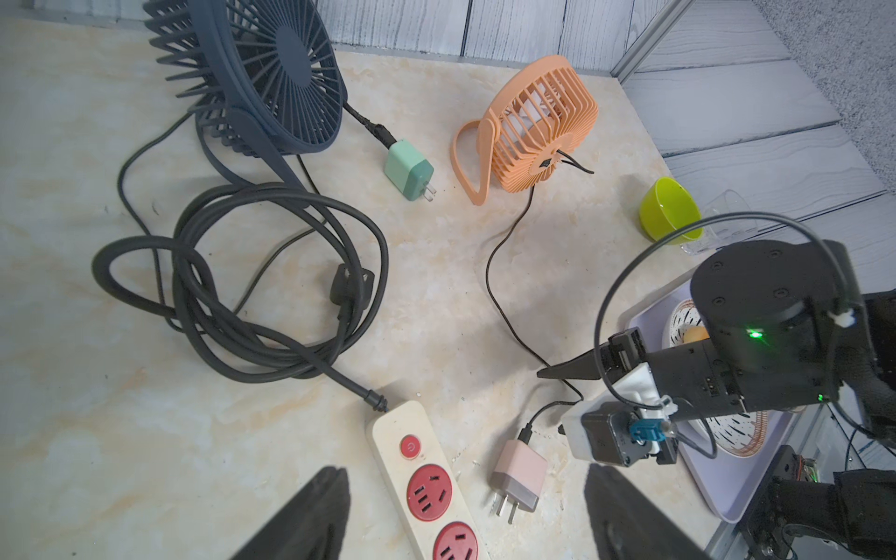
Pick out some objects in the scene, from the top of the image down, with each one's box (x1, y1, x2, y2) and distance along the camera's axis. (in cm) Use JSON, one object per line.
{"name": "orange desk fan", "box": [450, 55, 598, 205], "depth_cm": 33.1}
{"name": "green charger", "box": [384, 140, 434, 201], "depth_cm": 32.2}
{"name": "yellow-green cup", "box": [639, 177, 702, 243], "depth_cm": 55.5}
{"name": "white power strip", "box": [367, 401, 490, 560], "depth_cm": 23.4}
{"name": "pink charger", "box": [489, 426, 547, 524], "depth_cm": 28.2}

